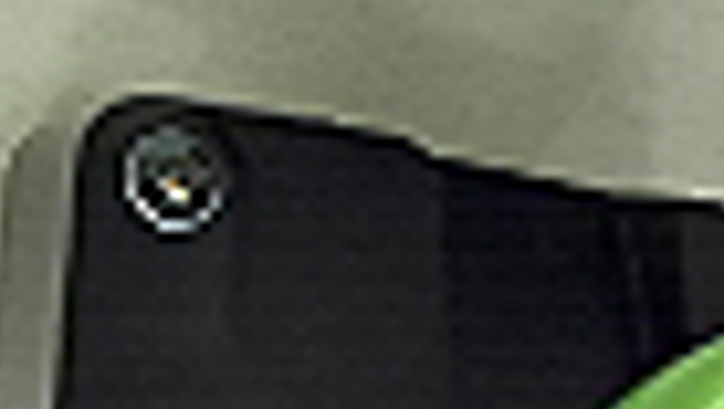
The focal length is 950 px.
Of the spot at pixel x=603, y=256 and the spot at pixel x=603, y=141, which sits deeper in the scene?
The spot at pixel x=603, y=141
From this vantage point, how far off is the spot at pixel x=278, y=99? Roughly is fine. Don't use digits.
Eighty-nine centimetres
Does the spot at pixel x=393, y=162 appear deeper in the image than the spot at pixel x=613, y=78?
No
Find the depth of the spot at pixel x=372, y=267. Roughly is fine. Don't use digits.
Fifty-six centimetres
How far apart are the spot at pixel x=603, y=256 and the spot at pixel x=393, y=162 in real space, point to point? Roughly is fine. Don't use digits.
Twenty centimetres
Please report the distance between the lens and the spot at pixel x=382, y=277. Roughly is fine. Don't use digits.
Fifty-six centimetres
